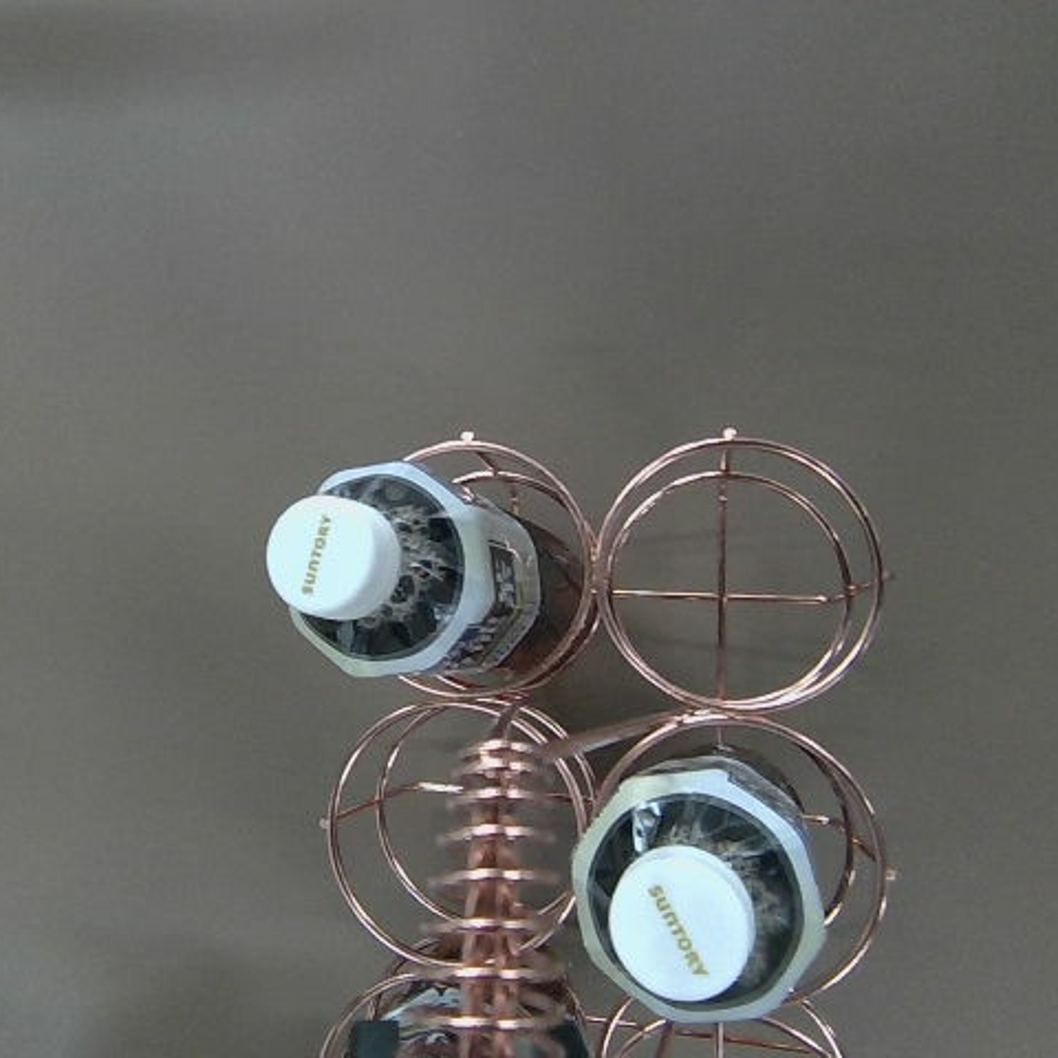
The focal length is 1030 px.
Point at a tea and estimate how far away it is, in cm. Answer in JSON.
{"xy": [349, 549], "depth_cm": 28.5}
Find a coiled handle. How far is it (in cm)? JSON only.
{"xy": [492, 851], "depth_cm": 33.4}
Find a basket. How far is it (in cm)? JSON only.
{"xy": [741, 596], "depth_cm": 45.5}
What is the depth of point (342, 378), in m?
0.486
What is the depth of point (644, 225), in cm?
47.3
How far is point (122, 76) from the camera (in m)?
0.509
